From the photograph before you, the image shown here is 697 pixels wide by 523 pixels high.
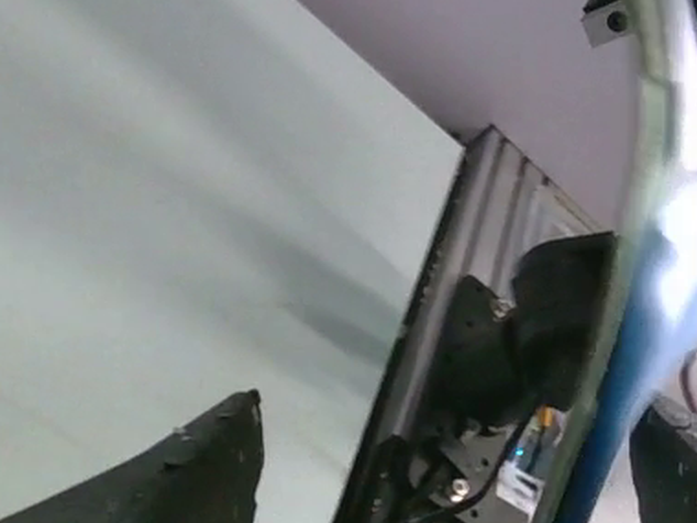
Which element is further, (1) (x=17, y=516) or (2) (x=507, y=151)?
(2) (x=507, y=151)

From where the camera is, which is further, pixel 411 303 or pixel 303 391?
pixel 411 303

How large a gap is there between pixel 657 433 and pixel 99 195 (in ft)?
1.280

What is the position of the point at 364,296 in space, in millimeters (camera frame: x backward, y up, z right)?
(-544, -24, 12)

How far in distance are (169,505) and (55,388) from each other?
0.309 metres

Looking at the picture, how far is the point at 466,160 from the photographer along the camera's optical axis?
0.734m

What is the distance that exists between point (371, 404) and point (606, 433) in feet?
1.305

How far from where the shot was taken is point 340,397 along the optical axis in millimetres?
486

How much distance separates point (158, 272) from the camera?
0.456 m

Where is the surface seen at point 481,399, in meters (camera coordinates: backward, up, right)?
(-0.508, -0.090, 0.088)

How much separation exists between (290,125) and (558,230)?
293mm

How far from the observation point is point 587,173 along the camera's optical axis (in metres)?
0.768

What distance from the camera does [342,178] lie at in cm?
59.4

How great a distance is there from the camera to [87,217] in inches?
17.62

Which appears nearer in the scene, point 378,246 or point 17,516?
point 17,516

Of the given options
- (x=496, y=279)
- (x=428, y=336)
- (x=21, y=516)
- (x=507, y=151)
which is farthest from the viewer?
(x=507, y=151)

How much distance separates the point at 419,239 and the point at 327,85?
144mm

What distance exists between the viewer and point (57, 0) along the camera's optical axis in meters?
0.518

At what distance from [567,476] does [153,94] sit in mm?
461

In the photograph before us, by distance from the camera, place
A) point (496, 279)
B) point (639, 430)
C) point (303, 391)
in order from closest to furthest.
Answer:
point (639, 430)
point (303, 391)
point (496, 279)

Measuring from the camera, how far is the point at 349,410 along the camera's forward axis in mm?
485

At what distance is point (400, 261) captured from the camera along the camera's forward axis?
0.586 meters

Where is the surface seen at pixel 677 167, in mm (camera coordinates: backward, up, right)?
(-98, 12, 42)
